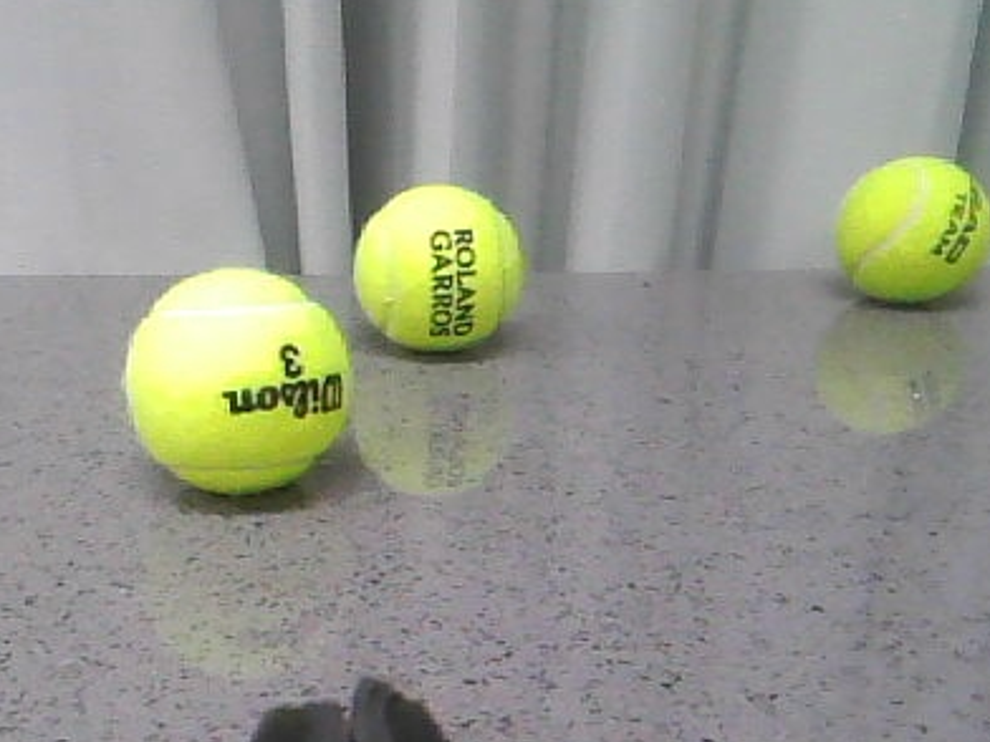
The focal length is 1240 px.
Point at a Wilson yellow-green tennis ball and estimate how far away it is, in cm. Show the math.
Position in the image: (236, 382)
Edges: (157, 301), (314, 458)
Size in pixels = sqrt((314 - 157)^2 + (458 - 301)^2) = 222 px
Actual size ≈ 6.5 cm
Depth = focal length * actual size / size in pixels = 1240 * 6.5 / 222 = 36.3 cm
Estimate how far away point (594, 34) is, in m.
0.603
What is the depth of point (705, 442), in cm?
42.1
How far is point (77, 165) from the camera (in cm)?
62.3
